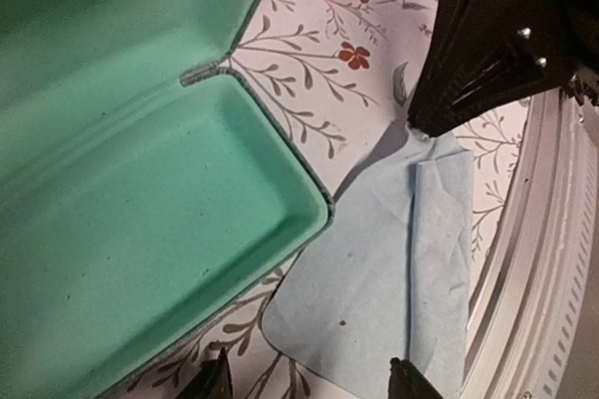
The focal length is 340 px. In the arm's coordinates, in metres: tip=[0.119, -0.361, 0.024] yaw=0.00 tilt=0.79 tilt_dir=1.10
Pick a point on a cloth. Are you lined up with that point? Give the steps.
Cloth: at (374, 294)
Spot straight below the gripper: (286, 363)
Gap right in the picture ≈ 0.038 m
Gap up in the picture ≈ 0.025 m
Picture right, in the arm's axes = (cos(yaw), sin(yaw)) = (cos(0.00), sin(0.00)) = (1.000, 0.000)
Picture up, in the arm's axes = (-sin(yaw), cos(yaw)) = (0.000, 1.000)
Move = gap right * picture right + gap up * picture up = 0.038 * (1.000, 0.000) + 0.025 * (0.000, 1.000) = (0.038, 0.025) m
New position = tip + move = (0.119, -0.361) + (0.038, 0.025) = (0.157, -0.336) m
Length of the move = sqrt(0.038^2 + 0.025^2) = 0.045 m
Lined up (within 0.02 m)? 0.045 >= 0.02, so no
